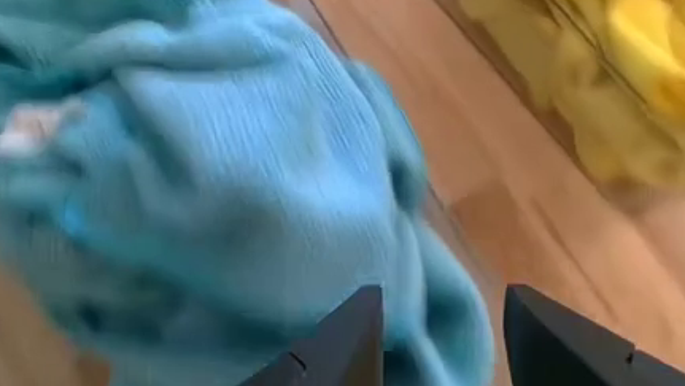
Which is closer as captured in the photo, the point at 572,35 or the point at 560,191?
the point at 572,35

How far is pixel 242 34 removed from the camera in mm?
179

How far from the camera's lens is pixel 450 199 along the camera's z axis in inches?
11.64

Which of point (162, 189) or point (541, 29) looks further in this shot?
point (541, 29)

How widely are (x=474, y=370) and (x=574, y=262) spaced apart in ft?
0.44

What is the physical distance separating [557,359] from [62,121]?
0.17m

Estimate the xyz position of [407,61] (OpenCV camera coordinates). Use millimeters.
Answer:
(41, -82, 322)

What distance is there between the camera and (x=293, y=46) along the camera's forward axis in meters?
0.18

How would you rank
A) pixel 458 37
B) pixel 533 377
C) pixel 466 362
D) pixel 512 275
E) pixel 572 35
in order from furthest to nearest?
1. pixel 458 37
2. pixel 512 275
3. pixel 572 35
4. pixel 466 362
5. pixel 533 377

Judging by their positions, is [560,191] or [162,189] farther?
[560,191]

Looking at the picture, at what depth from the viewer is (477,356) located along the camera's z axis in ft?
0.62

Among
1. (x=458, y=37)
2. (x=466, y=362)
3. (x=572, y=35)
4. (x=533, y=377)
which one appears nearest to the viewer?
(x=533, y=377)

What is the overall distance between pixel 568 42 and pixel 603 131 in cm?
5.4

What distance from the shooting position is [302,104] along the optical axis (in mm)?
177

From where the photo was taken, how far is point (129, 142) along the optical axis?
173 millimetres

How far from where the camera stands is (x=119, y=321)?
0.19 m

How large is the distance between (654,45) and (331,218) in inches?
6.59

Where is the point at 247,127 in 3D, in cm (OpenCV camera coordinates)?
(-2.9, -2.0, 16.8)

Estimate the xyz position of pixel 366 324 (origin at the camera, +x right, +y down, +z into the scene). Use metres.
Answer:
(0.004, 0.021, 0.083)

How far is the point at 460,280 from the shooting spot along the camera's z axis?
196mm

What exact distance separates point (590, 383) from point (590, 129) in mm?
254

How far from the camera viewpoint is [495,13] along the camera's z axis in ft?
0.98

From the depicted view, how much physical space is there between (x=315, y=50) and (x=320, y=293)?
3.34 inches
